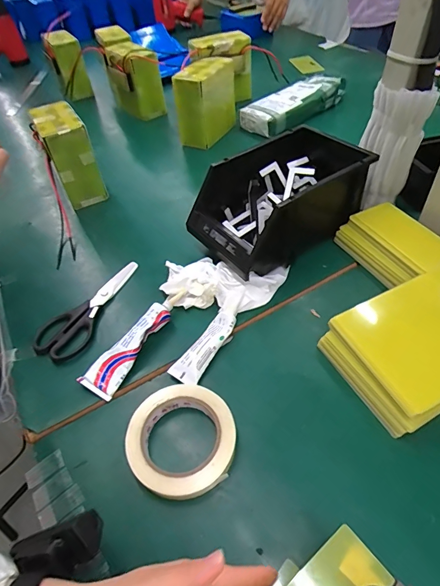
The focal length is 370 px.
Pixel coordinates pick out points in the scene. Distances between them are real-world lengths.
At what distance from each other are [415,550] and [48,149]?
71.7 cm

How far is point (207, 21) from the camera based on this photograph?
1.503 metres

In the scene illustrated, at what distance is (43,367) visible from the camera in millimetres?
480

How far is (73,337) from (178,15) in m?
1.472

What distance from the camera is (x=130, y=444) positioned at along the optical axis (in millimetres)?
386

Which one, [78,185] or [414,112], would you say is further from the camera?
[78,185]

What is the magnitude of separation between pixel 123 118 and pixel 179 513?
957 millimetres

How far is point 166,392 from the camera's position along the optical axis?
420 mm

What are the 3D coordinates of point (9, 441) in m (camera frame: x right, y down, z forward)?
(-0.625, 0.443, 1.110)

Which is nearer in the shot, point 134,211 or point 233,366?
point 233,366

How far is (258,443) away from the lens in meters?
0.414

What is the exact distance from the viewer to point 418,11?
427 millimetres

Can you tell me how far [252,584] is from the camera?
0.285 metres

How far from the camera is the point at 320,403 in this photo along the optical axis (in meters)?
0.440

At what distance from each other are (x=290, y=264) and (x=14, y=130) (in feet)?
3.222

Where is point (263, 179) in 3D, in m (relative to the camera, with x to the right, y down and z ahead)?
(0.072, -0.185, 0.611)

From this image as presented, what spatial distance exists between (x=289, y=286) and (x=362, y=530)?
30.4 centimetres

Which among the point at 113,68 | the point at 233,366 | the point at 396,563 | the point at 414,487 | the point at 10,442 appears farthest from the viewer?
the point at 10,442

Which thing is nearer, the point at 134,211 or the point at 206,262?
the point at 206,262

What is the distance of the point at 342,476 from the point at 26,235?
0.597 m

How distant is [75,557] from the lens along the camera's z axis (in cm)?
29.5

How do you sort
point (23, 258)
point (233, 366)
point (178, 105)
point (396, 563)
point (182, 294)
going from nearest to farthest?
1. point (396, 563)
2. point (233, 366)
3. point (182, 294)
4. point (23, 258)
5. point (178, 105)

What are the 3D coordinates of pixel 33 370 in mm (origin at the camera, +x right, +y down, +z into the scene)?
(-240, 99, 479)
